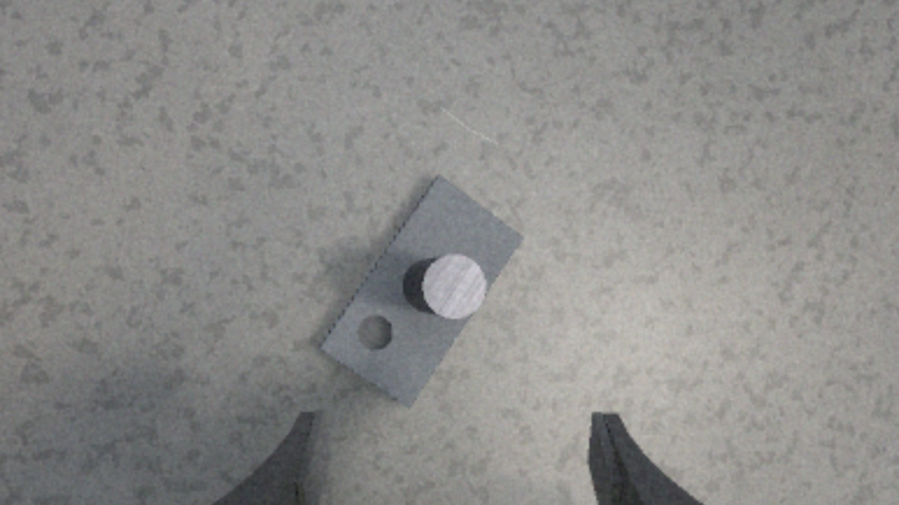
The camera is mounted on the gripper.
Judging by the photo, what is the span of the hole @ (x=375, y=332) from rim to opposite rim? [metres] 0.01
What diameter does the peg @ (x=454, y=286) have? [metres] 0.02
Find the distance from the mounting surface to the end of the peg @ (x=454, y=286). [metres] 0.04
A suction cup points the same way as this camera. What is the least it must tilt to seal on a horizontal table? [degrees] 12
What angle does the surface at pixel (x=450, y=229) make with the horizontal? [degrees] 0
